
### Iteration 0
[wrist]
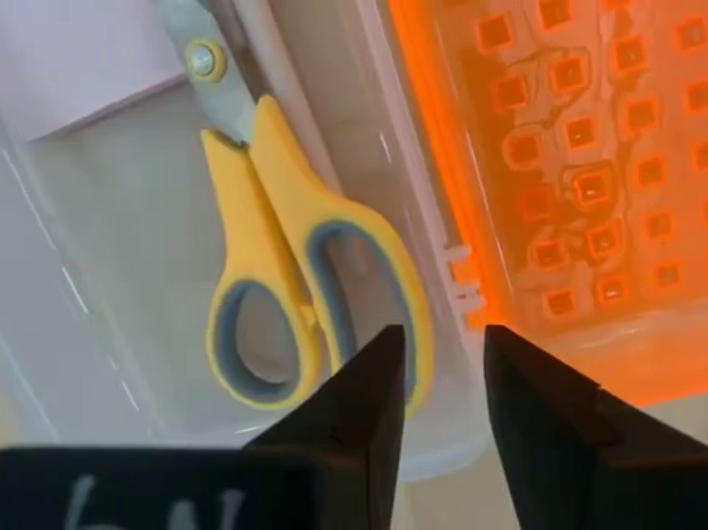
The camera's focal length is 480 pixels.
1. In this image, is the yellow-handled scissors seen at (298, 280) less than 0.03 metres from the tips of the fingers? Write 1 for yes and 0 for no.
0

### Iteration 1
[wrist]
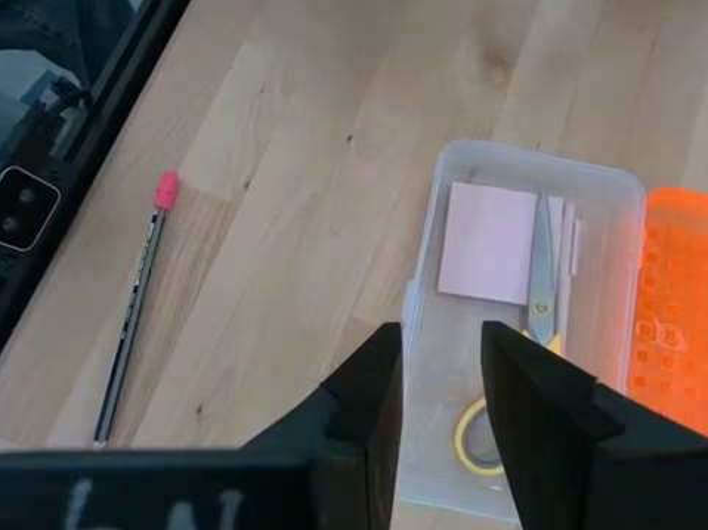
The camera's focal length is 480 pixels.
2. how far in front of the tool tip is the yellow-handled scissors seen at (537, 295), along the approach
0.195 metres

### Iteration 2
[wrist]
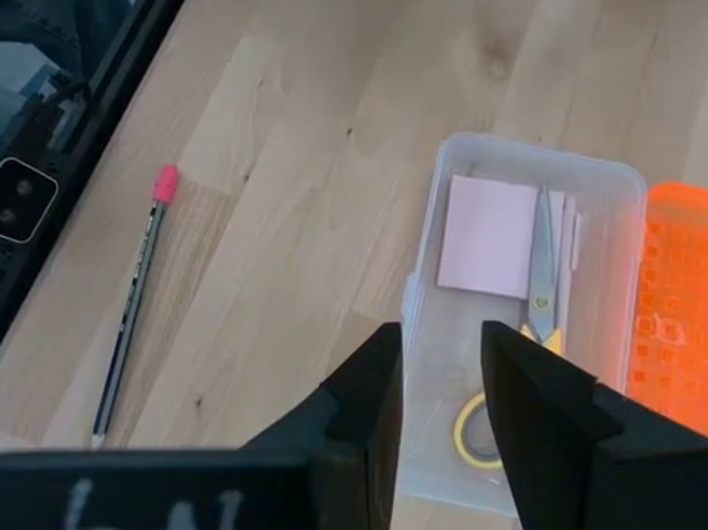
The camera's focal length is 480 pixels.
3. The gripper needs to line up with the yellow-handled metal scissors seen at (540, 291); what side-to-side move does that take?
right: 0.083 metres
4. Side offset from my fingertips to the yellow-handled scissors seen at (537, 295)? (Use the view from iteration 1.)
right: 0.081 metres
